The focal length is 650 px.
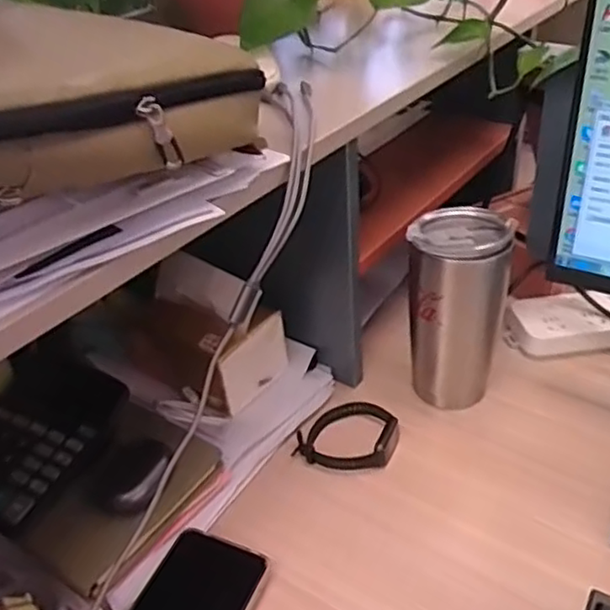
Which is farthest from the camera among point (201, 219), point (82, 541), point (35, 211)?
point (82, 541)

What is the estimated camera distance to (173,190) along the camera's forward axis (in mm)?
379

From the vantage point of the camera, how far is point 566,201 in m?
0.542

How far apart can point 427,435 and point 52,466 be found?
33.1 centimetres

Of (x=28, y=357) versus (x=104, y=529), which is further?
(x=28, y=357)

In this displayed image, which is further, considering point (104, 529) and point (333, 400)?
point (333, 400)

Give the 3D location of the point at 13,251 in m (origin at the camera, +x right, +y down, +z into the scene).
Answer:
(-0.143, -0.026, 0.319)

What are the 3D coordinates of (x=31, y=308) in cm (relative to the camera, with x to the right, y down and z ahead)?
(-13.7, 0.2, 32.6)

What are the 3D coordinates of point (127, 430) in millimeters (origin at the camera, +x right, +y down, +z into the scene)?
(-149, 105, 546)

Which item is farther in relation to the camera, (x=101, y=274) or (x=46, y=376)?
(x=46, y=376)

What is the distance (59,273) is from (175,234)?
71 millimetres

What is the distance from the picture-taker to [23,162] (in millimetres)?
295

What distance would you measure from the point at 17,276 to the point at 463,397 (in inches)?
17.31

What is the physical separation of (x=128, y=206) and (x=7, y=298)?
8.2cm

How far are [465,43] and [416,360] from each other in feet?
0.984

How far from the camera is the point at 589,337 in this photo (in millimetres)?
668

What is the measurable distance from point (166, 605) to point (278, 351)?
0.245 metres

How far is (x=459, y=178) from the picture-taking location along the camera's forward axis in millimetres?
718

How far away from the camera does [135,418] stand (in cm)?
55.2

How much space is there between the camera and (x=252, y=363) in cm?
61.6

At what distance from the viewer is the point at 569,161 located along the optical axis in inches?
20.86

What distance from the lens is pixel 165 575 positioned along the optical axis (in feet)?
1.639

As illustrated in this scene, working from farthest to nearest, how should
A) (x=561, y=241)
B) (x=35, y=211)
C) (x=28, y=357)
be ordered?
1. (x=28, y=357)
2. (x=561, y=241)
3. (x=35, y=211)
